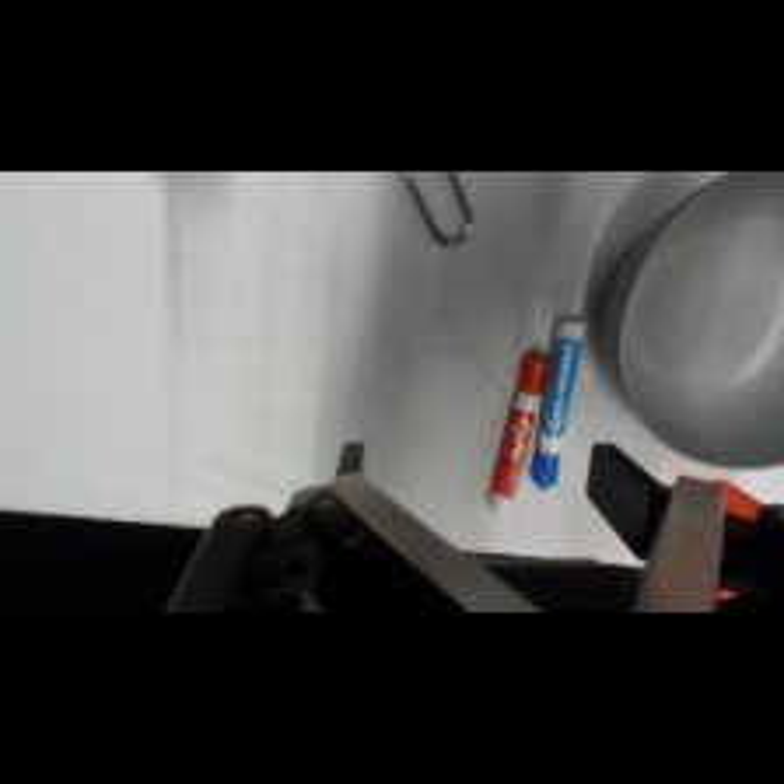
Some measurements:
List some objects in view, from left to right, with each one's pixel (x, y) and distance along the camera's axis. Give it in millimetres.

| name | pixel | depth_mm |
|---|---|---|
| metal carabiner | [439, 236] | 275 |
| red marker | [533, 379] | 294 |
| blue marker | [568, 334] | 284 |
| gray bowl | [694, 337] | 294 |

